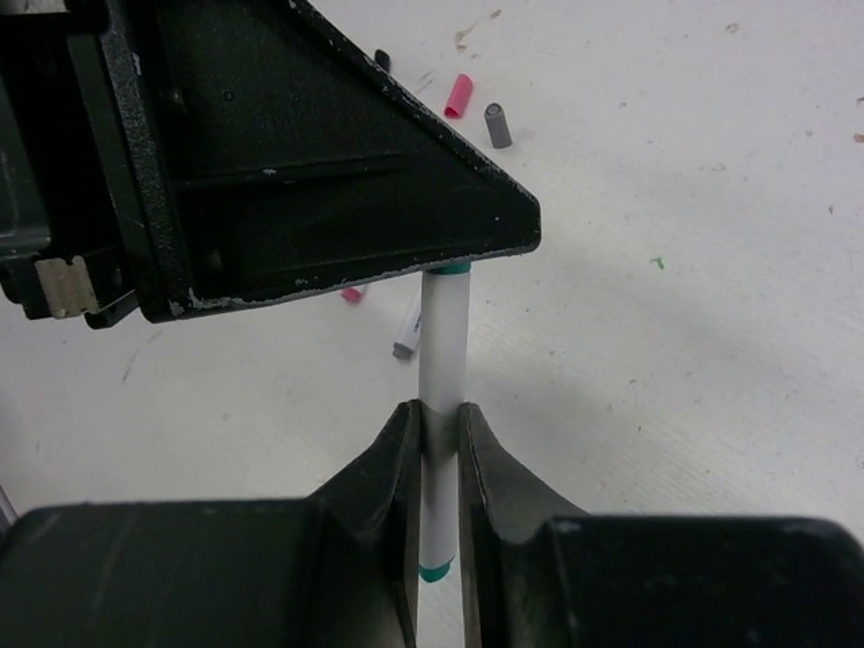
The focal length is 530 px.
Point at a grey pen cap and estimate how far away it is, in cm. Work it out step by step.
Location: (496, 122)
Edge pixels: (491, 104), (503, 147)
Span in pixels = √((503 - 491)² + (147 - 104)²) = 45 px
True span ≈ 2.9 cm
Distance = focal length × true span / span in pixels = 530 × 2.9 / 45 = 34.2 cm
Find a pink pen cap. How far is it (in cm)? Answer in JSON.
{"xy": [463, 87], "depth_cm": 36.9}
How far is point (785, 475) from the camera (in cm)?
23.8
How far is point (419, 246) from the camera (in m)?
0.116
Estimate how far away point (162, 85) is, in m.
0.091
